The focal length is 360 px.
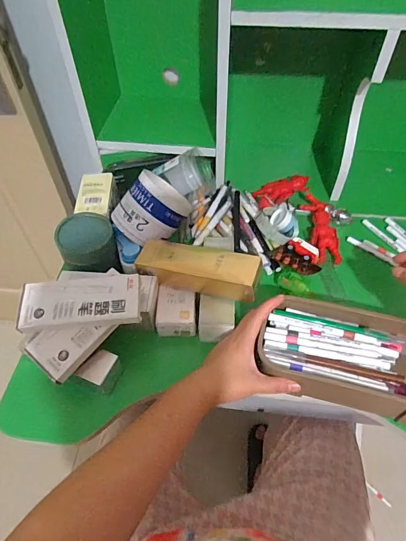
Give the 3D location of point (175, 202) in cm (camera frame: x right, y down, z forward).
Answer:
(-4.2, -10.3, 55.5)

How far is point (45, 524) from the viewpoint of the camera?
319mm

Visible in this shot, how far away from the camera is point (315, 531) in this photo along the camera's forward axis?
495 millimetres

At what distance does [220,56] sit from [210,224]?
0.246 metres

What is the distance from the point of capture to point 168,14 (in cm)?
66.2

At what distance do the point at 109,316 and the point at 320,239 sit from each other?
1.227 ft

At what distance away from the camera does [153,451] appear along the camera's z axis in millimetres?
381

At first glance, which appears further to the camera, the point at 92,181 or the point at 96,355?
the point at 92,181

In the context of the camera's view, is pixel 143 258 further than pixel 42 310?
Yes

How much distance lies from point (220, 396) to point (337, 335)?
0.166m

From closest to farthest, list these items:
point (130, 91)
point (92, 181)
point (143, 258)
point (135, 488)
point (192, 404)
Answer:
point (135, 488) < point (192, 404) < point (143, 258) < point (92, 181) < point (130, 91)

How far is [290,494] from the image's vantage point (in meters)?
0.536

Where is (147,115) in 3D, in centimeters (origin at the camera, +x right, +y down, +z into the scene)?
(-11.5, -32.2, 75.2)

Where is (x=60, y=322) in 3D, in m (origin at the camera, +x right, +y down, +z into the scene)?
(-0.176, 0.064, 0.449)

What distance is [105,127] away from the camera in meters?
0.731

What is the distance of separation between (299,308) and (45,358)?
1.129ft

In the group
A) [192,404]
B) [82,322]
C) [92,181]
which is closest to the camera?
[192,404]

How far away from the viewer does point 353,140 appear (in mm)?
618

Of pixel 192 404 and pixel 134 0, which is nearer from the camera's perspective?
pixel 192 404

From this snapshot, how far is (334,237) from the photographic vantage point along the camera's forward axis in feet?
2.035

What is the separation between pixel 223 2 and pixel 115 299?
0.405m

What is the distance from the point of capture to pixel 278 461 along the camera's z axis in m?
0.592

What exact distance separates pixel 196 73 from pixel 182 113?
80mm
